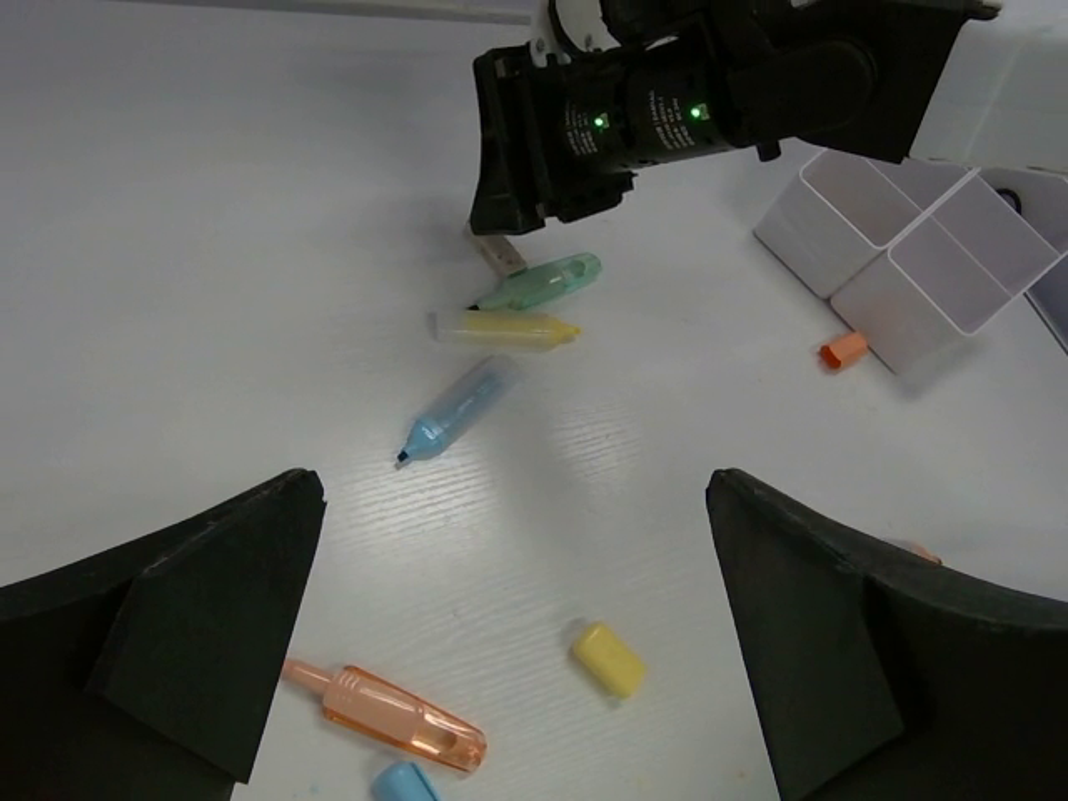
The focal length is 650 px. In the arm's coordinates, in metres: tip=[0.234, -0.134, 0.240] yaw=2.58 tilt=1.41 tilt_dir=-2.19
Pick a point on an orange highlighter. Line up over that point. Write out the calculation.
Orange highlighter: pixel (361, 701)
Going straight down, the gripper lands at: (403, 647)
Error right in the picture ≈ -0.020 m
Error up in the picture ≈ -0.028 m
Picture right, in the arm's axes = (cos(yaw), sin(yaw)) = (cos(2.58), sin(2.58)) = (-0.846, 0.533)
Picture up, in the arm's axes = (-sin(yaw), cos(yaw)) = (-0.533, -0.846)
Move = error right * picture right + error up * picture up = -0.020 * (-0.846, 0.533) + (-0.028) * (-0.533, -0.846) = (0.032, 0.013) m
New position = tip + move = (0.234, -0.134) + (0.032, 0.013) = (0.266, -0.121) m
Length of the move = sqrt(0.032^2 + 0.013^2) = 0.035 m
Lined up already (within 0.02 m)? 0.035 >= 0.02, so no
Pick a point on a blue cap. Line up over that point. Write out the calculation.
Blue cap: pixel (406, 775)
Going straight down, the gripper lands at: (403, 647)
Error right in the picture ≈ 0.006 m
Error up in the picture ≈ -0.060 m
Picture right, in the arm's axes = (cos(yaw), sin(yaw)) = (cos(2.58), sin(2.58)) = (-0.846, 0.533)
Picture up, in the arm's axes = (-sin(yaw), cos(yaw)) = (-0.533, -0.846)
Move = error right * picture right + error up * picture up = 0.006 * (-0.846, 0.533) + (-0.060) * (-0.533, -0.846) = (0.027, 0.054) m
New position = tip + move = (0.234, -0.134) + (0.027, 0.054) = (0.261, -0.080) m
Length of the move = sqrt(0.027^2 + 0.054^2) = 0.060 m
Lined up already (within 0.02 m)? 0.060 >= 0.02, so no
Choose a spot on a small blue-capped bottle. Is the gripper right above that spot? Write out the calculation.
Small blue-capped bottle: pixel (473, 396)
Going straight down, the gripper lands at: (403, 647)
Error right in the picture ≈ 0.028 m
Error up in the picture ≈ 0.152 m
Picture right, in the arm's axes = (cos(yaw), sin(yaw)) = (cos(2.58), sin(2.58)) = (-0.846, 0.533)
Picture up, in the arm's axes = (-sin(yaw), cos(yaw)) = (-0.533, -0.846)
Move = error right * picture right + error up * picture up = 0.028 * (-0.846, 0.533) + 0.152 * (-0.533, -0.846) = (-0.105, -0.114) m
New position = tip + move = (0.234, -0.134) + (-0.105, -0.114) = (0.129, -0.248) m
Length of the move = sqrt((-0.105)^2 + (-0.114)^2) = 0.155 m
Lined up (within 0.02 m)? 0.155 >= 0.02, so no
